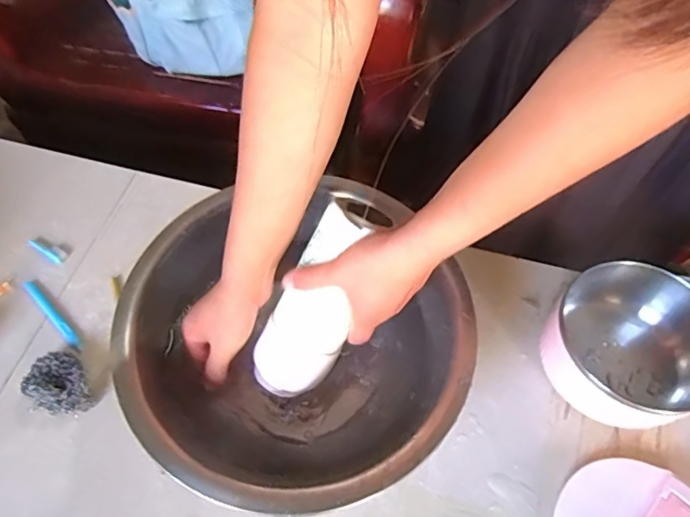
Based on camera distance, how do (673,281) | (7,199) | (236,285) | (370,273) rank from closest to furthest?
(370,273), (236,285), (673,281), (7,199)

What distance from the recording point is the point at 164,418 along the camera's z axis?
0.436m

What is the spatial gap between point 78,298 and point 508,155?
1.639ft

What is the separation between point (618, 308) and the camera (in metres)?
0.538

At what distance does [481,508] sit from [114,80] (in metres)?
0.920

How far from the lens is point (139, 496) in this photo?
0.476 meters

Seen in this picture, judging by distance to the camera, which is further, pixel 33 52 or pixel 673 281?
pixel 33 52

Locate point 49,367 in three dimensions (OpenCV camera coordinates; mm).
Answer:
(-312, 115, 520)

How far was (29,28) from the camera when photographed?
949 mm

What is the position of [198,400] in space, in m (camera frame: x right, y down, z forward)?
(-0.139, 0.135, 0.476)

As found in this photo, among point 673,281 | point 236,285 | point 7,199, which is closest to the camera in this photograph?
point 236,285

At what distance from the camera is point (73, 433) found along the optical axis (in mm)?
507

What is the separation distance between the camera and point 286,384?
0.485 metres

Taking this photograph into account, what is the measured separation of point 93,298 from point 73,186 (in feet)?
0.608

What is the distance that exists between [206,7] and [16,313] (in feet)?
1.888

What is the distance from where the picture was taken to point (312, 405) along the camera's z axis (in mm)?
471

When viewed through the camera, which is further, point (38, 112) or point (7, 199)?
point (38, 112)

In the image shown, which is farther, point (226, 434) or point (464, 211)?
point (226, 434)

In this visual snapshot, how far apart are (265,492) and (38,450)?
270 millimetres

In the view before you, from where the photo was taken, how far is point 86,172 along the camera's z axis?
67.8 centimetres

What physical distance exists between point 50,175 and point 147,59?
38.4 cm

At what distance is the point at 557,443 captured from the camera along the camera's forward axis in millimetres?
517

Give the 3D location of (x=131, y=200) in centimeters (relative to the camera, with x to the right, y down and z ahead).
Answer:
(-28.5, -7.7, 66.2)
